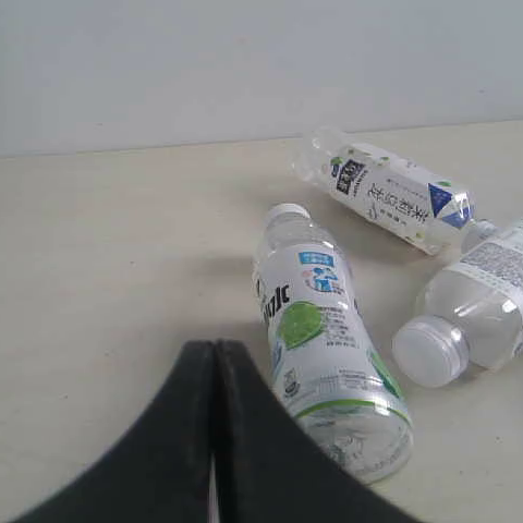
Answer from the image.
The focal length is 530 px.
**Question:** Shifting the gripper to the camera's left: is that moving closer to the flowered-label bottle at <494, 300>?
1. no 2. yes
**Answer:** 1

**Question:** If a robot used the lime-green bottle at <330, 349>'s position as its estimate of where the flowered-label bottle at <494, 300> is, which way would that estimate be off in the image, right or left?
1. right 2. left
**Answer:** 2

